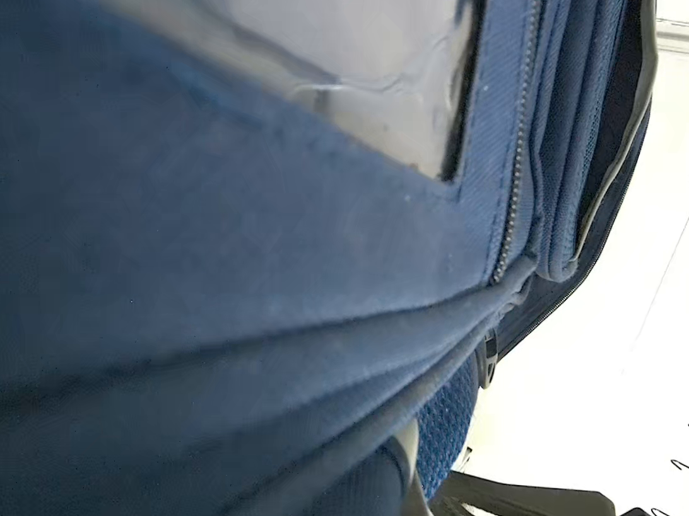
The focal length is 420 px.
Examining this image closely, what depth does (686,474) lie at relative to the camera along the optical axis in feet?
2.010

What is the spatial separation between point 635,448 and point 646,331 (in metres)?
0.182

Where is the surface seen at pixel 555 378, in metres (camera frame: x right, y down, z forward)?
(0.373, 0.198, 0.713)

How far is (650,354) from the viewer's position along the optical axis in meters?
0.631

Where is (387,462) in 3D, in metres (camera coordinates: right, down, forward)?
(0.009, 0.037, 0.082)

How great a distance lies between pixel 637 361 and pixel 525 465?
269 mm

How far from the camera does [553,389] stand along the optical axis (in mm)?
716

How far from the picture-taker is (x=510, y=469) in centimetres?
77.3

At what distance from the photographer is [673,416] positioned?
617 mm

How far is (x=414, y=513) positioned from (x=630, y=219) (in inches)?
28.39

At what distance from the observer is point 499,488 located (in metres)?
0.184

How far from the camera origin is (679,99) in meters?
0.589

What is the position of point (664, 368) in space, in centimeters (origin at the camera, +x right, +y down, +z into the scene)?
(50.3, 16.3, 62.1)

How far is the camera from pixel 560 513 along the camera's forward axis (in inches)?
6.62

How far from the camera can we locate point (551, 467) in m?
0.730

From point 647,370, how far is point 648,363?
1.1 centimetres
